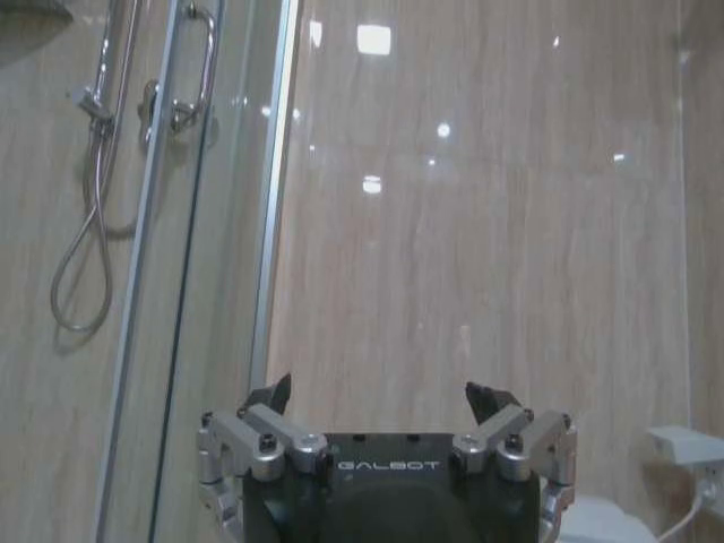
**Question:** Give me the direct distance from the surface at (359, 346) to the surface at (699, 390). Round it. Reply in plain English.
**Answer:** Roughly 79 centimeters.

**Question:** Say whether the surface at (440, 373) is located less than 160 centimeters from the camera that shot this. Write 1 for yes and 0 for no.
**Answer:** 1

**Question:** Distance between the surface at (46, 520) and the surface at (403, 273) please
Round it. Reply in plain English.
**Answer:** Best guess: 95 centimeters.

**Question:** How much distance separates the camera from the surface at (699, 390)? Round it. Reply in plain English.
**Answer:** About 83 centimeters from the camera.

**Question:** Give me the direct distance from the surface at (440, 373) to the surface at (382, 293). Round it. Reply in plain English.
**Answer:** Looks like 20 centimeters.

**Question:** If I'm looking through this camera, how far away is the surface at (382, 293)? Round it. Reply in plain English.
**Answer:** About 90 centimeters.

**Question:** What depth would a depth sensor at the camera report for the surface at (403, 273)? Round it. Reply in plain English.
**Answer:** Estimated at 91 centimeters.

